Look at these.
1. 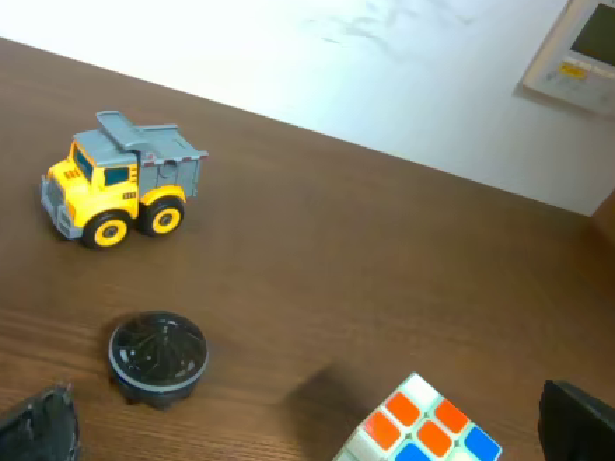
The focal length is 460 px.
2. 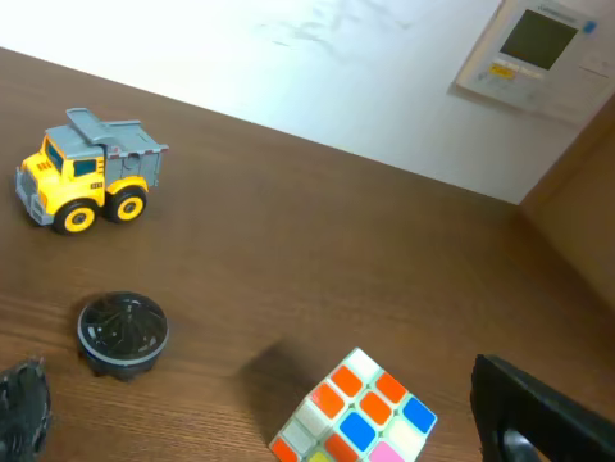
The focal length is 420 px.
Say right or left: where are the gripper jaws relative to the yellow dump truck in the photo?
right
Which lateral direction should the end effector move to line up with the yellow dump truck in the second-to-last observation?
left
